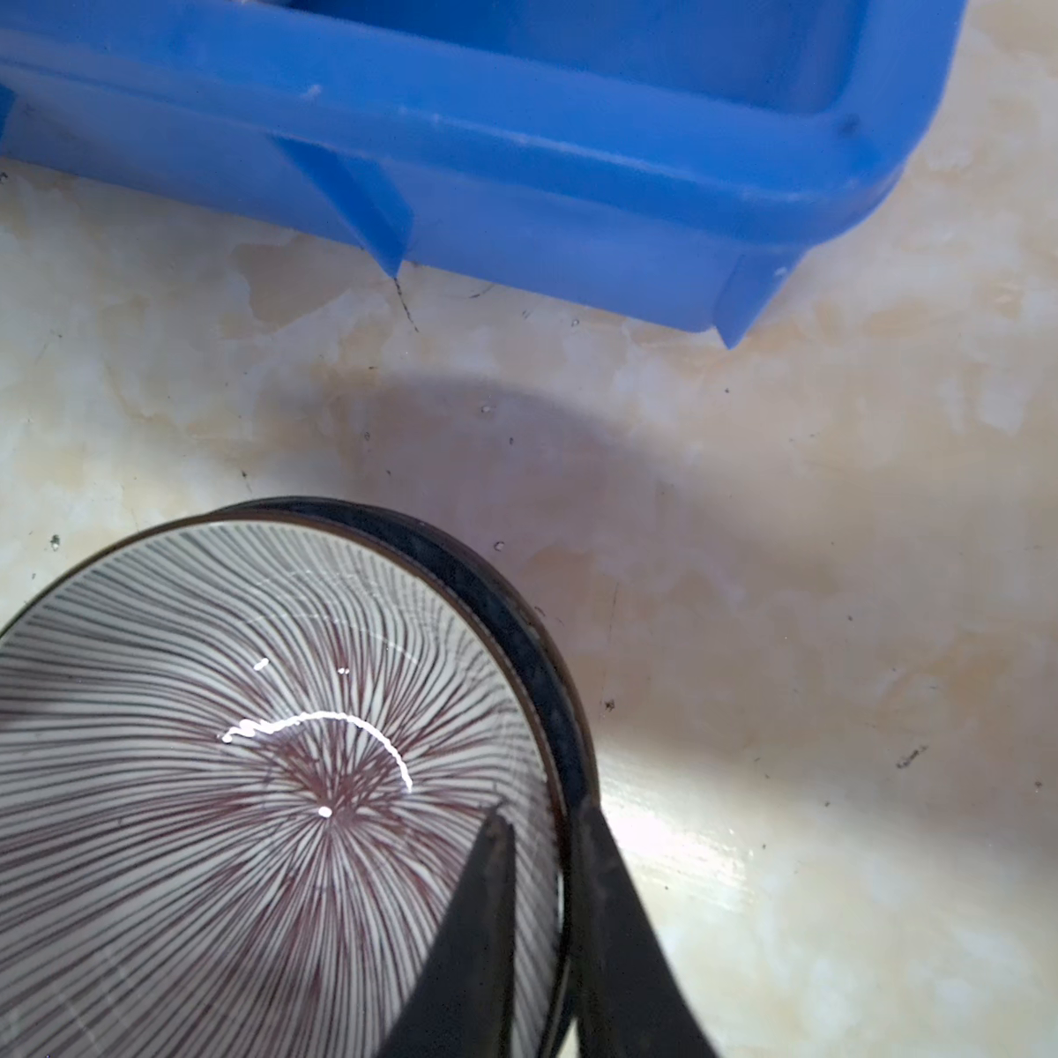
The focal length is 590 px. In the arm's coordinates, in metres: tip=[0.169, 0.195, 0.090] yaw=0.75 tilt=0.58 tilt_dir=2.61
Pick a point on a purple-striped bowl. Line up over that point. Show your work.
Purple-striped bowl: at (219, 825)
Where the gripper would land: (582, 711)
Offset right in the picture ≈ -0.075 m
Offset up in the picture ≈ -0.013 m
Picture right, in the arm's axes = (cos(yaw), sin(yaw)) = (cos(0.75), sin(0.75)) = (0.732, 0.682)
Picture up, in the arm's axes = (-sin(yaw), cos(yaw)) = (-0.682, 0.732)
Move = offset right × picture right + offset up × picture up = -0.075 × (0.732, 0.682) + (-0.013) × (-0.682, 0.732) = (-0.046, -0.061) m
New position = tip + move = (0.169, 0.195) + (-0.046, -0.061) = (0.123, 0.134) m
Length of the move = √((-0.046)² + (-0.061)²) = 0.076 m
Lined up to begin with (within 0.02 m)? 0.076 ≥ 0.02, so no
